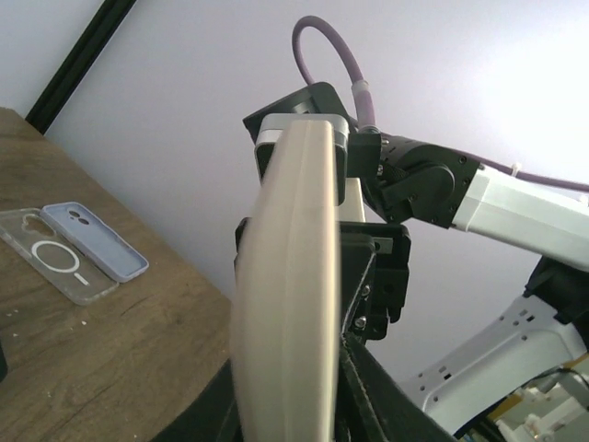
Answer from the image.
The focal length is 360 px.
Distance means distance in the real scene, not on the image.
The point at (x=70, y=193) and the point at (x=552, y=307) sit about 68 cm from each other.
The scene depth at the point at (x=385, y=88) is 64 cm.
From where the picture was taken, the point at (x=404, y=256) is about 21 cm away.
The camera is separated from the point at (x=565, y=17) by 60 cm.
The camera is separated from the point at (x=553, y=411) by 117 cm.
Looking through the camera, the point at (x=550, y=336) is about 35 cm away.
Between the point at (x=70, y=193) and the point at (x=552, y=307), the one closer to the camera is the point at (x=552, y=307).
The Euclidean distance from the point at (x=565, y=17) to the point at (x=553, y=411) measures 118 cm.
